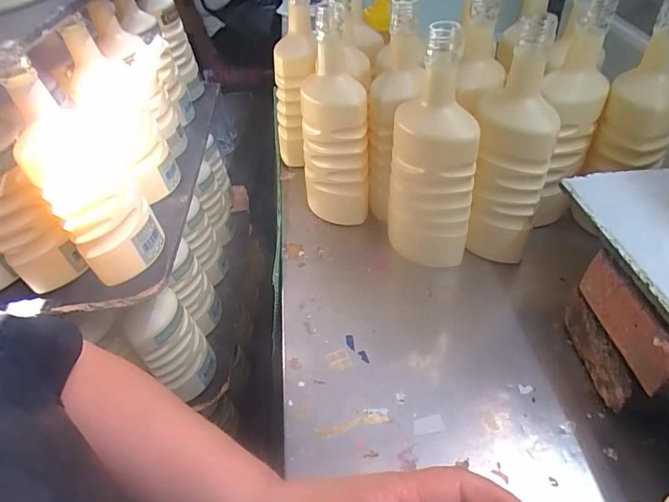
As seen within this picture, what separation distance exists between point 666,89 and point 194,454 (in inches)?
20.61

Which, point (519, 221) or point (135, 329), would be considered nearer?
point (519, 221)

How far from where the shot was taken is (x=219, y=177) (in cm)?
90.7

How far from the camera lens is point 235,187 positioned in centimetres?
103.9

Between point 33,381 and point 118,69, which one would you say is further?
point 118,69

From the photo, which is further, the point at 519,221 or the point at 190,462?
the point at 519,221

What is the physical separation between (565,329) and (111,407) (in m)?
0.422

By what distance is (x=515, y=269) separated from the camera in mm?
507

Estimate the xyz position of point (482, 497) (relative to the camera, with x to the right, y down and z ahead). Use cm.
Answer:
(8.2, 13.6, 23.1)

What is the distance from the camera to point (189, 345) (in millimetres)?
626

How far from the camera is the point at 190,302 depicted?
0.704 m

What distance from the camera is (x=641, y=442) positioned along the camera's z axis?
1.137 ft

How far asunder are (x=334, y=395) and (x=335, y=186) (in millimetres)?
255

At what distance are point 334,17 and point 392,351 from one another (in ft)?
1.090

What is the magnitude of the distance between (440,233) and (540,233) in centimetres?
16.5

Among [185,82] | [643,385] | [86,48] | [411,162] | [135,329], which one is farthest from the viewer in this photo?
[185,82]

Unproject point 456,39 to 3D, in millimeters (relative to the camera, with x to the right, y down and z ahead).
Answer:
(103, -179, 354)

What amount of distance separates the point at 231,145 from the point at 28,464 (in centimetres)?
113.0

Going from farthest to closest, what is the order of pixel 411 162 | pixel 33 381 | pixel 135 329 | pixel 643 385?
pixel 135 329 > pixel 411 162 > pixel 643 385 > pixel 33 381

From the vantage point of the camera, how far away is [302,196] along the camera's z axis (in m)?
0.616

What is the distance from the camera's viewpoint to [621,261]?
34.1 cm

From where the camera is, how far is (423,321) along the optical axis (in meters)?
0.456

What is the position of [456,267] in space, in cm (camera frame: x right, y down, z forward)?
(15.0, 2.1, 51.5)
